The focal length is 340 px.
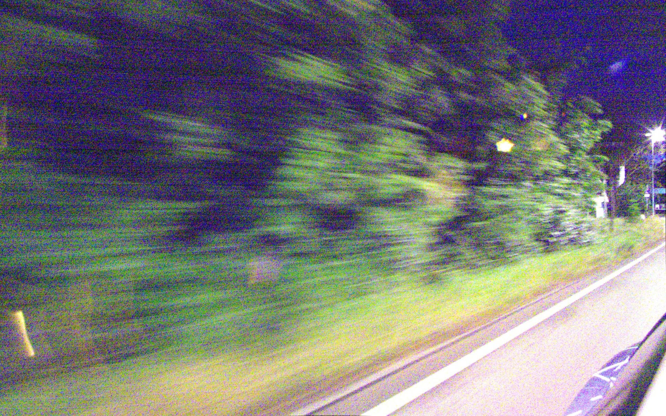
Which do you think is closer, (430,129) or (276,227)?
(276,227)

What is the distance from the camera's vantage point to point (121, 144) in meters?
4.97

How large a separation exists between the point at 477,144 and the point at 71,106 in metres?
8.28

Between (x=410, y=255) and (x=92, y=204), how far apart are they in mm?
5059

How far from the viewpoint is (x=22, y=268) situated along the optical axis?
2.60 metres

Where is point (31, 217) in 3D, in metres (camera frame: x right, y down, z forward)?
(-2.88, 0.13, 3.34)

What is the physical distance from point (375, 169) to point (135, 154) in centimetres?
430

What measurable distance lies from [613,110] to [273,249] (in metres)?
52.0

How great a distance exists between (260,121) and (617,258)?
34.1 feet

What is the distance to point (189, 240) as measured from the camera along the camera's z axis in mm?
4561

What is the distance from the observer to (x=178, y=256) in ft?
14.3

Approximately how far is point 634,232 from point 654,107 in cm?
4077

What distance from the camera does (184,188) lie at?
4958mm

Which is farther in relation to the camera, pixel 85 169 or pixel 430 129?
pixel 430 129

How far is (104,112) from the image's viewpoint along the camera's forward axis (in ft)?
16.9

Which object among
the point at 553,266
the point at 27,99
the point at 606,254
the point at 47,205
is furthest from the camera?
the point at 606,254

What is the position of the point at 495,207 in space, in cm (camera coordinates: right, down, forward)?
(422, 8, 873)

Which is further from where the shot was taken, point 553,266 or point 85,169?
point 553,266

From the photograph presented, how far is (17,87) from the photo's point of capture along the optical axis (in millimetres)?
4606

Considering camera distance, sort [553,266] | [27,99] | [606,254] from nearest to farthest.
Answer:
[27,99] < [553,266] < [606,254]

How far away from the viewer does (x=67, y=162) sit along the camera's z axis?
4.14 m

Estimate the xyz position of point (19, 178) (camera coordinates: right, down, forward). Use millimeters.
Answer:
(-3187, -251, 3555)

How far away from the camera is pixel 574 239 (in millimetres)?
9823
